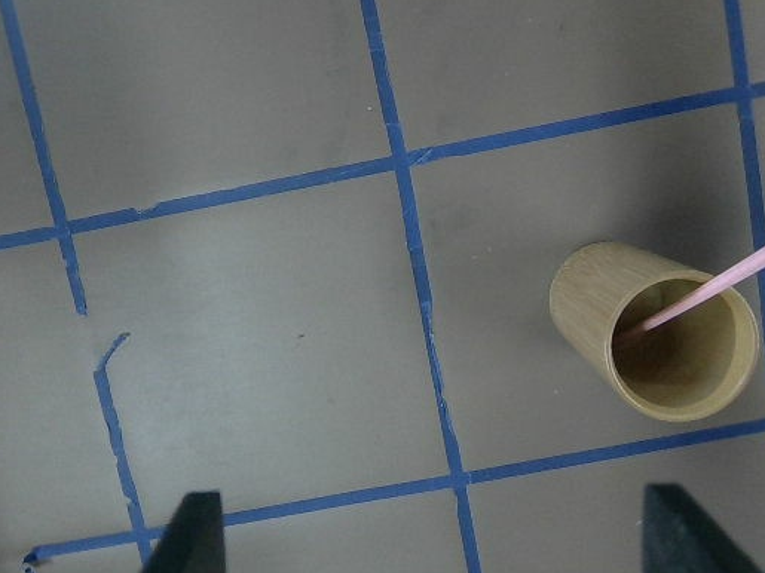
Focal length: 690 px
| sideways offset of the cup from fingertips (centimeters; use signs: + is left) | -17 |
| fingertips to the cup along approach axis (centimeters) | 25 |
